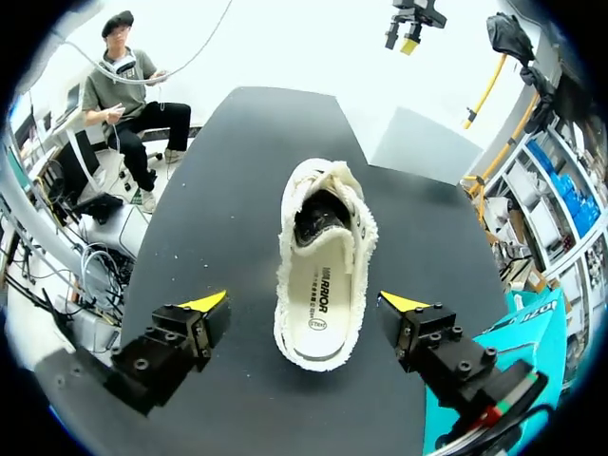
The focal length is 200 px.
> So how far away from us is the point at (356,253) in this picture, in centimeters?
16.8 centimeters.
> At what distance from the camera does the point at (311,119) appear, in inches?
17.4 inches.
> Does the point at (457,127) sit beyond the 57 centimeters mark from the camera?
No.
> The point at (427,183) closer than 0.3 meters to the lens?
No.
